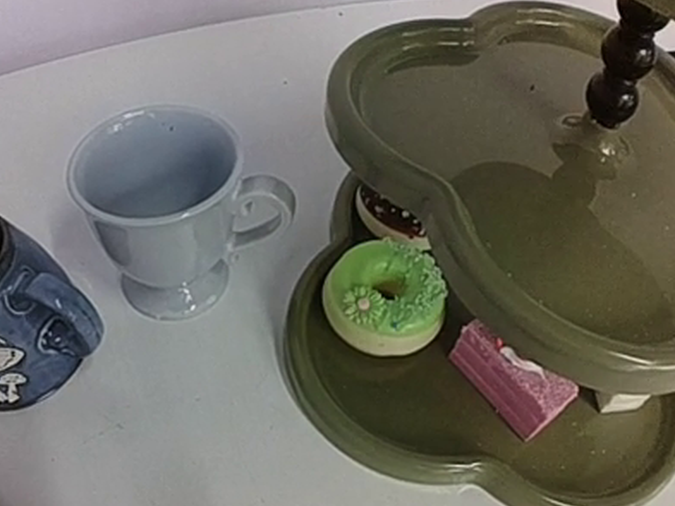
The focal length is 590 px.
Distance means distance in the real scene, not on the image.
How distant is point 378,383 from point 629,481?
151 millimetres

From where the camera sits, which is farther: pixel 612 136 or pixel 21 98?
pixel 21 98

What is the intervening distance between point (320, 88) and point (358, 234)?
174mm

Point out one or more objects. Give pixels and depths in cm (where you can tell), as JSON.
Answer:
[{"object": "green doughnut", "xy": [383, 299], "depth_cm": 31.8}, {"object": "pink slice", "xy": [516, 376], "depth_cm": 28.5}, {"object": "white cup", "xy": [169, 210]}, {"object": "dark doughnut", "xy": [392, 213]}]

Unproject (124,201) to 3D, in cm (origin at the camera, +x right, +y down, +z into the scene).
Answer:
(-11.6, -2.9, 30.6)

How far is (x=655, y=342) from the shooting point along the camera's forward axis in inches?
7.02

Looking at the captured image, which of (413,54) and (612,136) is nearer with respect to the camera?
(612,136)

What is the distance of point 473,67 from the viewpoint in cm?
28.2

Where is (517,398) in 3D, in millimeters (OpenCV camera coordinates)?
(94, 74, 286)

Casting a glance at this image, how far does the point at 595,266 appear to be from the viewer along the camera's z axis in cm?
20.3

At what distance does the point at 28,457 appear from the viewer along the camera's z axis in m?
0.26

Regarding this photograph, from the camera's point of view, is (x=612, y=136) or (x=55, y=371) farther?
(x=55, y=371)

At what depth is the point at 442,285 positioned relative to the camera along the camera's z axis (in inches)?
12.61

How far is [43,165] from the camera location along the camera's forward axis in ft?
1.29

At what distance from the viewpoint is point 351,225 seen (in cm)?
36.5

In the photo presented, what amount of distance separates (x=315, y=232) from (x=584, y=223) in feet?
0.64

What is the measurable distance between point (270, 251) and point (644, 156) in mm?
223

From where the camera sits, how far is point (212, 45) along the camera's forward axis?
508 millimetres
